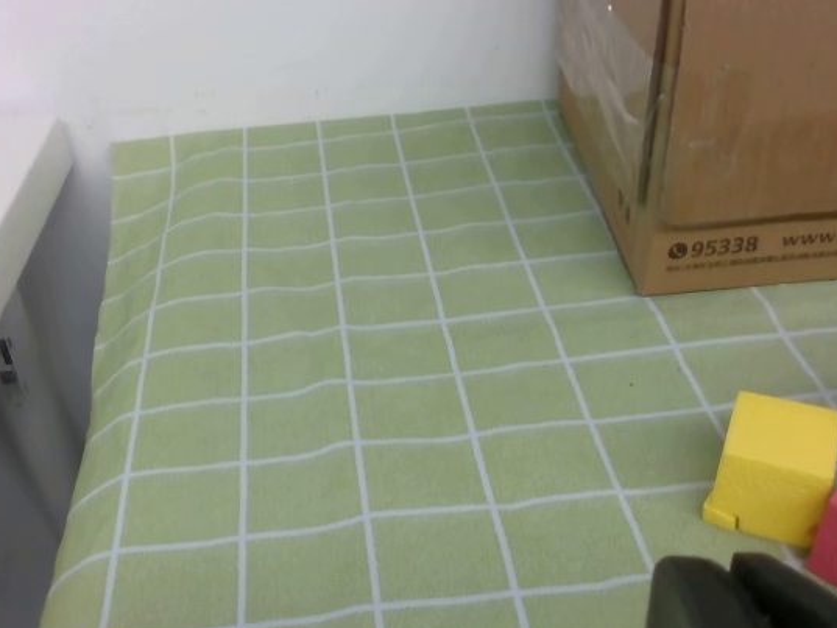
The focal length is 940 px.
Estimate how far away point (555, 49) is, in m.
0.594
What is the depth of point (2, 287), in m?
0.499
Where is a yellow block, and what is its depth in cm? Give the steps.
Location: (776, 486)
Opposite edges: (757, 534), (797, 402)
Span in pixels = sqrt((797 - 757)**2 + (534 - 402)**2) = 138 px
Real span ~ 4.9 cm
Distance = focal length * real span / span in pixels = 940 * 4.9 / 138 = 33.4 cm
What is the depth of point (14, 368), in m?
0.617
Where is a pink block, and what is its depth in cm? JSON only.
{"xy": [836, 533], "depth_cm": 30.8}
